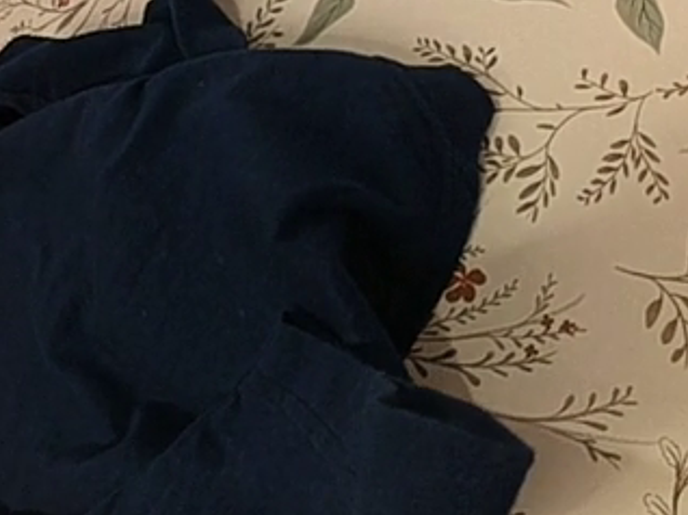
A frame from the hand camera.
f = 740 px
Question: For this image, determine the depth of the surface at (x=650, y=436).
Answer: 7.6 inches

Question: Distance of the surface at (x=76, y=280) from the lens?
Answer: 11.9 inches

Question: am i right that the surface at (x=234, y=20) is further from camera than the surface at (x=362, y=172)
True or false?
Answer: true

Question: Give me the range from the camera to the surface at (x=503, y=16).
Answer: 10.0 inches

